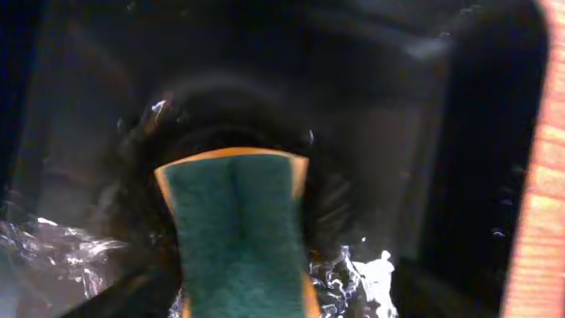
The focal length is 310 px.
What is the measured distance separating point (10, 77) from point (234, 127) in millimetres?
80

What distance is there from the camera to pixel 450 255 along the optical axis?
5.00 inches

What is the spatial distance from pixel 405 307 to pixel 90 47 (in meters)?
0.140

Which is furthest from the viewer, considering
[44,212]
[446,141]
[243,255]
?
[446,141]

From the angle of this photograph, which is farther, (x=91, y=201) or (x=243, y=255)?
(x=91, y=201)

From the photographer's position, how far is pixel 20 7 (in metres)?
0.106

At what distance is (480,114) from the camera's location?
0.412ft

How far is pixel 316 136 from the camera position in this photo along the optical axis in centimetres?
13.2

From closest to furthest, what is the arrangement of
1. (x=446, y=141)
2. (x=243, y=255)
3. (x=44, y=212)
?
(x=243, y=255) → (x=44, y=212) → (x=446, y=141)

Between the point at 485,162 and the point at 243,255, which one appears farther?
the point at 485,162

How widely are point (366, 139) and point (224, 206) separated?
0.073 meters

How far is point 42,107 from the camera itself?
0.113 metres

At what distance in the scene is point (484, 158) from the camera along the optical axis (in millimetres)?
120

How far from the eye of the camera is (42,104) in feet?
0.371

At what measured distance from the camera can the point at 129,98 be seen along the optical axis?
0.119 metres

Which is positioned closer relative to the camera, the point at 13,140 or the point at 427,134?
the point at 13,140

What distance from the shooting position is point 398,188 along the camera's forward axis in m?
0.138

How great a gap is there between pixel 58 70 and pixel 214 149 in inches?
2.54

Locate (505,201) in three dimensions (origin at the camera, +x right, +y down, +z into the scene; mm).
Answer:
(80, 15, 109)

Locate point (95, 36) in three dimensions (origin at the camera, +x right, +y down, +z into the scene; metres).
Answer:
(-0.071, -0.047, 0.116)

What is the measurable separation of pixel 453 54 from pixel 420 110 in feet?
0.098

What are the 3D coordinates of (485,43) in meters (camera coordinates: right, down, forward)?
(0.083, -0.047, 0.126)

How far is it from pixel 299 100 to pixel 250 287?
7.6 centimetres
